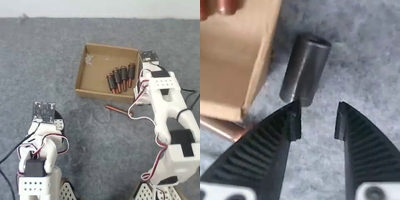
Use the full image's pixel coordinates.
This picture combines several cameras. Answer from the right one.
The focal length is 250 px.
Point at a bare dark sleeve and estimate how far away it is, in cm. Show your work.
Position in the image: (305, 70)
Endpoints: (294, 100), (315, 35)
Apparent size = √((315 − 294)² + (100 − 35)²) = 68 px
Actual size ≈ 3.6 cm
Distance = focal length × actual size ÷ apparent size = 250 × 3.6 ÷ 68 = 13.2 cm
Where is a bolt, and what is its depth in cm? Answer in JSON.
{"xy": [219, 126], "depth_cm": 14.4}
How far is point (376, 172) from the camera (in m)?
0.08
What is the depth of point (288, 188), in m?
0.16
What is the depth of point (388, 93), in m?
0.14
